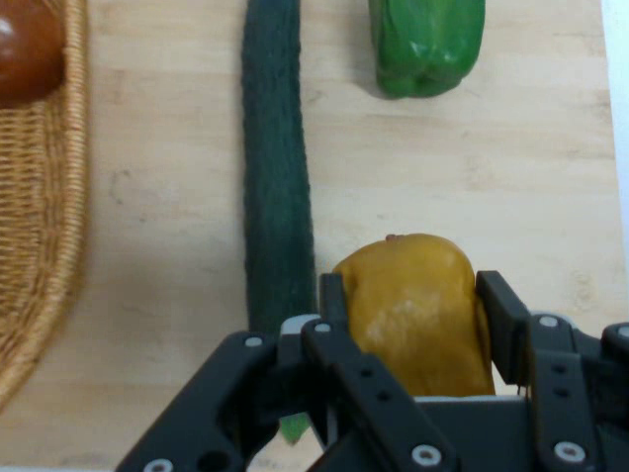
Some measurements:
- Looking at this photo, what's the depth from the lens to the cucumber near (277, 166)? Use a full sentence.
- The estimated depth of the cucumber near (277, 166) from the camera is 33.4 centimetres.
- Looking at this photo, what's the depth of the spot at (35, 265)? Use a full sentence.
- The estimated depth of the spot at (35, 265) from the camera is 34.1 centimetres.
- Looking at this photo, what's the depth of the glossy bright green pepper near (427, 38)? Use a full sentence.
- The estimated depth of the glossy bright green pepper near (427, 38) from the camera is 32.8 centimetres.
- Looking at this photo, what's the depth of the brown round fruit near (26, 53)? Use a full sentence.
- The estimated depth of the brown round fruit near (26, 53) from the camera is 32.3 centimetres.
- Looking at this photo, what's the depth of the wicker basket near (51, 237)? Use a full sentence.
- The estimated depth of the wicker basket near (51, 237) from the camera is 34.2 centimetres.
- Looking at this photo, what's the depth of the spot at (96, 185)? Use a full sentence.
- The estimated depth of the spot at (96, 185) from the camera is 35.8 centimetres.
